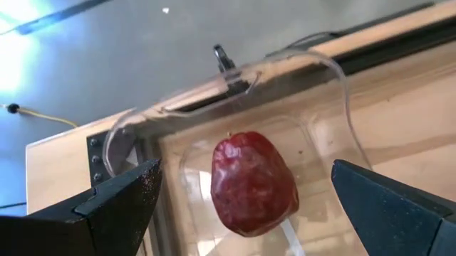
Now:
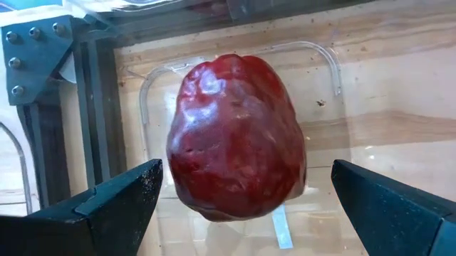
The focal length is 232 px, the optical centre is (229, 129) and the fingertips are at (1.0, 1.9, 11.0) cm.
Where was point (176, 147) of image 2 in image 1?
[219, 190]
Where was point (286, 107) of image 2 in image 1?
[276, 156]
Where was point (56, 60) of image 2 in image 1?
[123, 153]
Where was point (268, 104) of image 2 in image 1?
[265, 156]
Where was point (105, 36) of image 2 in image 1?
[154, 132]
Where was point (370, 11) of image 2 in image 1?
[316, 92]
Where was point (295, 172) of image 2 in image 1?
[289, 192]
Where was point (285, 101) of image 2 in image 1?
[275, 153]
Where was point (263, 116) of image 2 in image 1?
[264, 163]
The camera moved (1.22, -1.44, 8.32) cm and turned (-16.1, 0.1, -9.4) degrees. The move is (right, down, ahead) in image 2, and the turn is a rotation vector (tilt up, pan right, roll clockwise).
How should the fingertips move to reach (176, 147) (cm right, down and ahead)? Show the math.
Same point in image 1: (219, 190)
Lens distortion: small
With the camera's turn undone = (219, 190) rotated by (16.1, -0.1, 9.4) degrees = (215, 121)
Parallax in x = 215 - 176 = 39 px
Pixels from centre = 215 - 229 = -14 px
Depth = (focal length × move right - pixels from centre × move ahead) / parallax = (232 × 1.22 - (-14) × 8.32) / 39 = (283.04 - (-116.48)) / 39 = 399.52 / 39 = 10.2 cm
Right of the camera = (x - centre x) × depth / focal length = (176 - 229) × 10.2 / 232 = -2.3 cm
Down from the camera = (y - centre y) × depth / focal length = (147 - 129) × 10.2 / 232 = 0.8 cm
Offset = (right, down, depth) - fingertips = (-2.3, 0.8, 10.2) - (1.0, 1.9, 11.0) = (-3.3, -1.1, -0.8) cm
Is that point where the fingertips would close? maybe
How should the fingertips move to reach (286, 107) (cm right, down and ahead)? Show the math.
Same point in image 1: (276, 156)
Lens distortion: small
With the camera's turn undone = (276, 156) rotated by (16.1, -0.1, 9.4) degrees = (276, 98)
Parallax in x = 276 - 286 = -10 px
Pixels from centre = 276 - 229 = 47 px
Depth = (focal length × move right - pixels from centre × move ahead) / parallax = (232 × 1.22 - 47 × 8.32) / (-10) = (283.04 - 391.04) / (-10) = -108 / (-10) = 10.8 cm
Right of the camera = (x - centre x) × depth / focal length = (286 - 229) × 10.8 / 232 = 2.7 cm
Down from the camera = (y - centre y) × depth / focal length = (107 - 129) × 10.8 / 232 = -1.0 cm
Offset = (right, down, depth) - fingertips = (2.7, -1.0, 10.8) - (1.0, 1.9, 11.0) = (1.7, -2.9, -0.2) cm
Is that point where the fingertips would close? no
